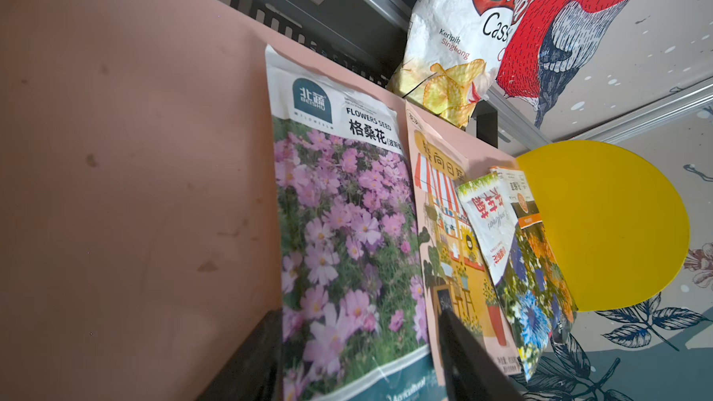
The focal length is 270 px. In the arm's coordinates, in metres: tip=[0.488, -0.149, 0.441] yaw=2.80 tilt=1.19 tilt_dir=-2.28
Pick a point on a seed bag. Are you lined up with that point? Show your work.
Seed bag: at (358, 364)
Where the gripper would land if lowered straight down: (334, 324)
Gap right in the picture ≈ 0.013 m
Gap up in the picture ≈ -0.011 m
Picture right, in the arm's axes = (cos(yaw), sin(yaw)) = (cos(2.80), sin(2.80)) = (-0.942, 0.335)
Picture up, in the arm's axes = (-sin(yaw), cos(yaw)) = (-0.335, -0.942)
Move = gap right × picture right + gap up × picture up = 0.013 × (-0.942, 0.335) + (-0.011) × (-0.335, -0.942) = (-0.009, 0.015) m
Goal = tip + move = (0.488, -0.149) + (-0.009, 0.015) = (0.479, -0.134) m
Distance to move = √((-0.009)² + 0.015²) = 0.017 m
Lined up (within 0.02 m)? 0.017 < 0.02, so yes
